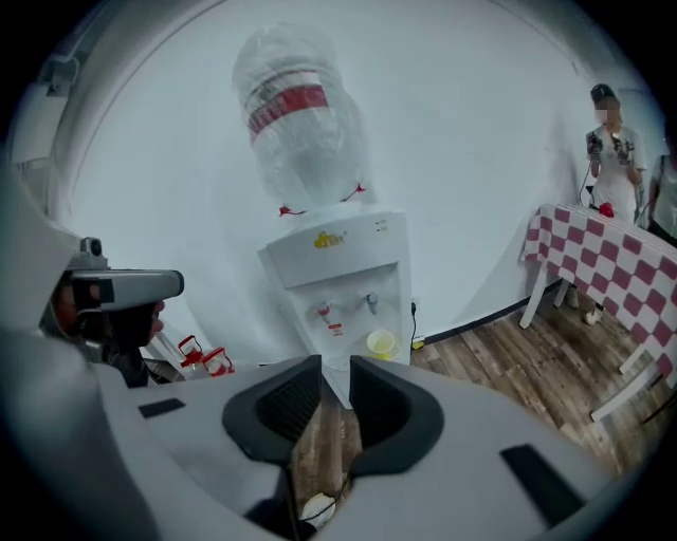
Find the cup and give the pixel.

x=380, y=343

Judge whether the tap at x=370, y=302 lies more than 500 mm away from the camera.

No

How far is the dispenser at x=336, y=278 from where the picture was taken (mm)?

328

